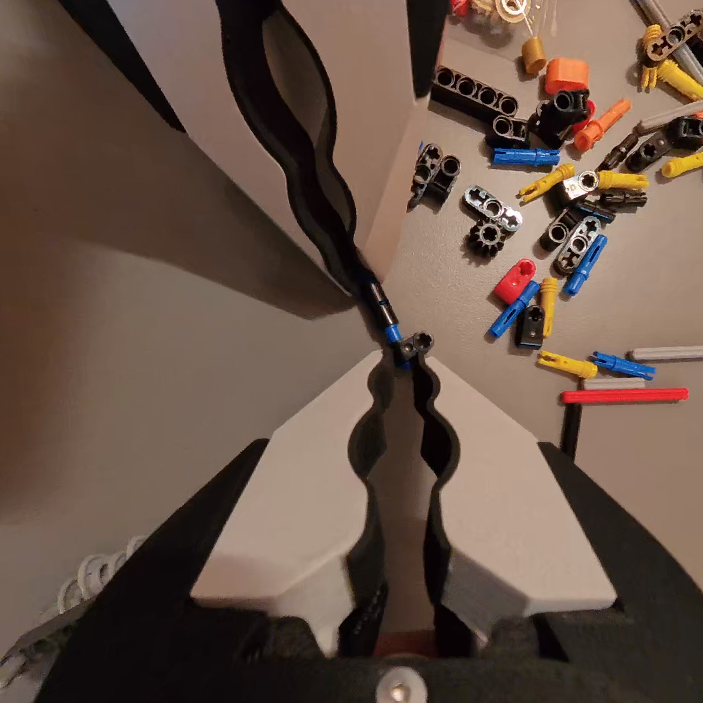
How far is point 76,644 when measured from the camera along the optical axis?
0.059 metres

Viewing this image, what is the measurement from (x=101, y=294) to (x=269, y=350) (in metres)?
0.059

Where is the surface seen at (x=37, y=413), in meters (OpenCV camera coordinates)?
(-0.103, 0.022, 0.158)

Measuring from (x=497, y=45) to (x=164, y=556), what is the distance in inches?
7.60

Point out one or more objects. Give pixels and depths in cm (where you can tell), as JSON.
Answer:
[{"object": "black-and-blue pin assembly", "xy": [381, 307], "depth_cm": 15.1}, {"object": "table", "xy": [115, 384], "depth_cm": 15.9}, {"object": "small black connector", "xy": [415, 344]}]

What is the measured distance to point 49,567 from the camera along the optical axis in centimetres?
15.2

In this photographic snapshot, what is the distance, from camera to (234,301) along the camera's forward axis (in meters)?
0.160

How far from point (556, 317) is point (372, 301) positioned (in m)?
0.069

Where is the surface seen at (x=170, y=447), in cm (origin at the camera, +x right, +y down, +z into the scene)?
(-6.0, 3.4, 15.5)

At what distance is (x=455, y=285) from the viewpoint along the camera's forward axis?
158mm

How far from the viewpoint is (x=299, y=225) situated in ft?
0.426

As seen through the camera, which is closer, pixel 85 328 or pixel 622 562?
pixel 622 562

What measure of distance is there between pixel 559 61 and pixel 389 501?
16.8cm

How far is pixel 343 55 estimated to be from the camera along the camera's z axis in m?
0.096

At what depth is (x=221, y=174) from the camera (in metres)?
0.166

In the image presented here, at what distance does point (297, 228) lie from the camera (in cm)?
13.2
